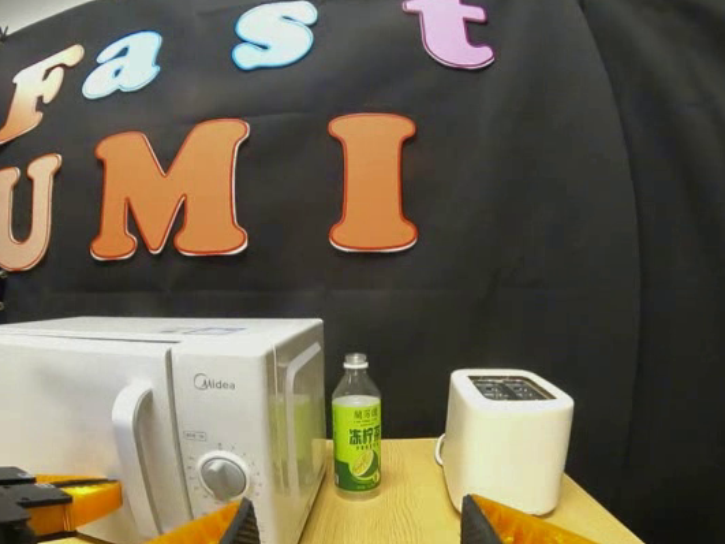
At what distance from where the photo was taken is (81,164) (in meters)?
0.803

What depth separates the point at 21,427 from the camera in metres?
0.321

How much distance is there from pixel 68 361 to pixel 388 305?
0.551 m

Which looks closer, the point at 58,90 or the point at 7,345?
the point at 7,345

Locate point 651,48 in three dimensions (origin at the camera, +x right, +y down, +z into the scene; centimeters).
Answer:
(64.2, -58.7, 68.2)

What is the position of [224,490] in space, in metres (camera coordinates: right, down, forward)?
(-0.114, 0.202, 0.304)

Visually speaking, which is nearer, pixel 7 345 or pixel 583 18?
pixel 7 345

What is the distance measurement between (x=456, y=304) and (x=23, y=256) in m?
0.969

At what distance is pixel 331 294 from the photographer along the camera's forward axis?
0.778 meters

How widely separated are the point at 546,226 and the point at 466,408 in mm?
493

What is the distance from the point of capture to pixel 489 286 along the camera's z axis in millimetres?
769

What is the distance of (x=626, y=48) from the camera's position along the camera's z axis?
0.752 metres

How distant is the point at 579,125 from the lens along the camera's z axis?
2.573ft

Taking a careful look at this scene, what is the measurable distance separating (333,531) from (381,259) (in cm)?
51.8

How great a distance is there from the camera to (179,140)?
2.635 feet

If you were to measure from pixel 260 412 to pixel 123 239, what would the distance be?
2.174 ft

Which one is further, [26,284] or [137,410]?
[26,284]

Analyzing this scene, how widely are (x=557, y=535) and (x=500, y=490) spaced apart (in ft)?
1.154

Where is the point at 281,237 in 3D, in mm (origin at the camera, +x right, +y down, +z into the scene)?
(-147, -74, 787)

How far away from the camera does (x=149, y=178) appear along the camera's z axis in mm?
797

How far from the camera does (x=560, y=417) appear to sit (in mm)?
387
